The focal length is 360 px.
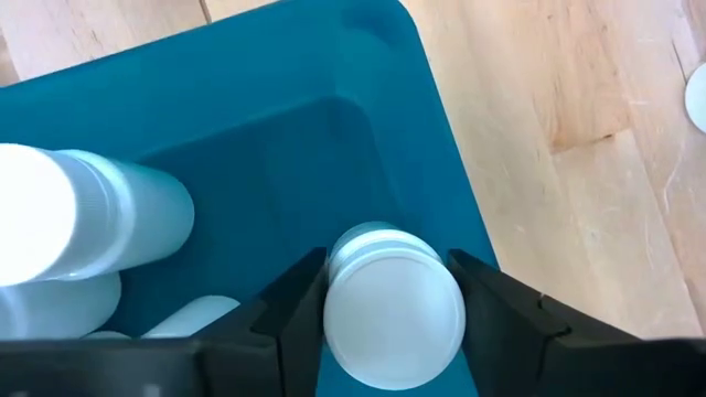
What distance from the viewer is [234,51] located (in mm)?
153

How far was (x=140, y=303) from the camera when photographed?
6.40 inches

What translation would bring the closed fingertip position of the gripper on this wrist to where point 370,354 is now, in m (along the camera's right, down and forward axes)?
(-0.006, 0.021, -0.016)

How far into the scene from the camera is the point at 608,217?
0.589 feet

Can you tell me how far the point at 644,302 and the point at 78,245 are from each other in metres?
0.241

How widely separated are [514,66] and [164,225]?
0.574 ft

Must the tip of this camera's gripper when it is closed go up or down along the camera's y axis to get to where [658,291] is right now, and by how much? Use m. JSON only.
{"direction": "down", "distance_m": 0.027}

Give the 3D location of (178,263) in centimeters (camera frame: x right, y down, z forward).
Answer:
(-8.2, 2.8, 16.4)

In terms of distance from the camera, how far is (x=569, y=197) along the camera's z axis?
0.178 m

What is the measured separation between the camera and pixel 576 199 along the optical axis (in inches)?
7.03

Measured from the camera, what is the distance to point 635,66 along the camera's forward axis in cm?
18.2

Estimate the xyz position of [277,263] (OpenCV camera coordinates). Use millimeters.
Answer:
(-37, 29, 168)

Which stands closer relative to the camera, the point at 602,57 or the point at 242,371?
the point at 242,371

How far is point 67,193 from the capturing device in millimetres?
93

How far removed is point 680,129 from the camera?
0.599 ft

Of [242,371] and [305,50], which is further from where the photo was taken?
[305,50]

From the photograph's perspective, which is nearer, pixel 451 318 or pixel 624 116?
pixel 451 318

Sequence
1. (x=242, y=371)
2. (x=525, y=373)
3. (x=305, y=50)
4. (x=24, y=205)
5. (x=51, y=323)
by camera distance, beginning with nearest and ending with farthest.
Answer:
(x=242, y=371) → (x=525, y=373) → (x=24, y=205) → (x=51, y=323) → (x=305, y=50)

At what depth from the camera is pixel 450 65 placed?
0.577 feet

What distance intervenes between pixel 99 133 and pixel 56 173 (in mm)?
70

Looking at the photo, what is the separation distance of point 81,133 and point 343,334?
0.465ft

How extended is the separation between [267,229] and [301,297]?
0.100m

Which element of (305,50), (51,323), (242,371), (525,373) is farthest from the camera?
(305,50)

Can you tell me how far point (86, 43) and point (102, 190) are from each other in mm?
110

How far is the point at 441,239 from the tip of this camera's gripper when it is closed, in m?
0.058

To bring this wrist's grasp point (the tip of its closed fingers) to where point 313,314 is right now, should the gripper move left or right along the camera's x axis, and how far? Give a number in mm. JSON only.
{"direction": "left", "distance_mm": 20}

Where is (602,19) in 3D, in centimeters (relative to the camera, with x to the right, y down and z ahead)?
(12.7, -9.4, 18.1)
